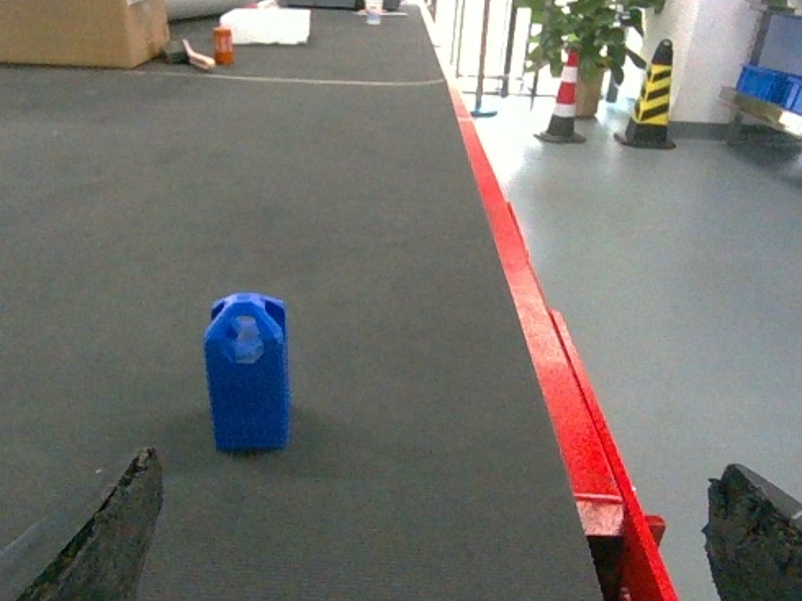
Q: Is the upright small bright-blue plastic block at <249, 372> small enough across to fit a 2 cm opening?
A: No.
